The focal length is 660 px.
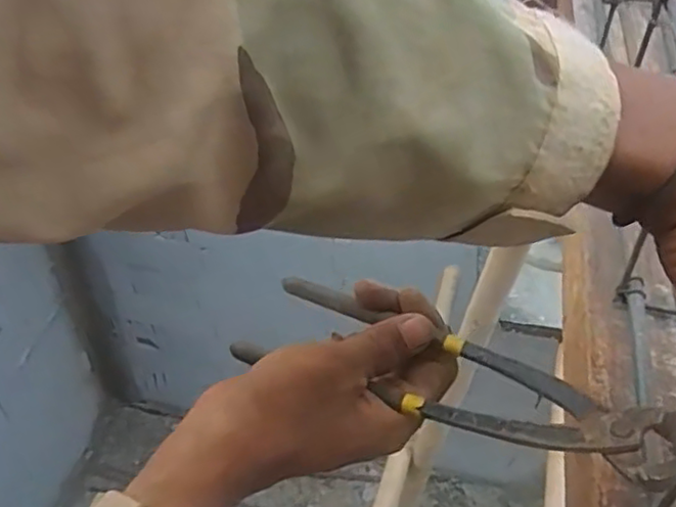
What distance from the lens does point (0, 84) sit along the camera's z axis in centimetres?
17.2

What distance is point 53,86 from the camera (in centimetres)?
17.9

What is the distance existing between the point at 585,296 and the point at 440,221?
23.8cm

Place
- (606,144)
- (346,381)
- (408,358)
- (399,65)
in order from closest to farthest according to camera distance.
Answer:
1. (399,65)
2. (606,144)
3. (346,381)
4. (408,358)

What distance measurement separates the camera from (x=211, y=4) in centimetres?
17.9

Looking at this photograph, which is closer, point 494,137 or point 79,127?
point 79,127

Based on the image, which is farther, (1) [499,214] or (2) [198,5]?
(1) [499,214]

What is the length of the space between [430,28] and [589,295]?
0.943 feet

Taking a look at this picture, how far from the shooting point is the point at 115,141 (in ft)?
0.631

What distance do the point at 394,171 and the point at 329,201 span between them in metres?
0.026

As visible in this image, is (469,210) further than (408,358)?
No

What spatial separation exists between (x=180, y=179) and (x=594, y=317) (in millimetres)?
314

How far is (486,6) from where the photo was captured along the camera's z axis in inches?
8.04

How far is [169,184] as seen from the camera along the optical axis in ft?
0.652

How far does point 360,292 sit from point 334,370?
6.9 centimetres

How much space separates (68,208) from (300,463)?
170mm

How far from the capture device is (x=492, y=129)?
0.210m

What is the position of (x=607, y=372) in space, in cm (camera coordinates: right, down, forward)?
(16.5, 7.2, 39.3)

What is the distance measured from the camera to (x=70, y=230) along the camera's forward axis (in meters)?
0.204

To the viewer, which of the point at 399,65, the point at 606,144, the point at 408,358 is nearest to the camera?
the point at 399,65

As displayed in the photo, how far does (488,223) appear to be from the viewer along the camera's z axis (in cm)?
23.7

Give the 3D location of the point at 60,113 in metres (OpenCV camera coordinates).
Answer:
(-0.074, -0.037, 0.183)

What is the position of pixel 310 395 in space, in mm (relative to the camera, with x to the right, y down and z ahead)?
(-12, 63, 294)
